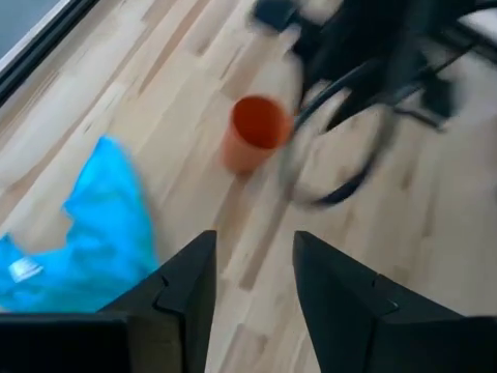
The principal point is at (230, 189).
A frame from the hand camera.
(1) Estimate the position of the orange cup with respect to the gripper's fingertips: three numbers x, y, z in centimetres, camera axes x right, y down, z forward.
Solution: [2.7, -9.7, 37.1]
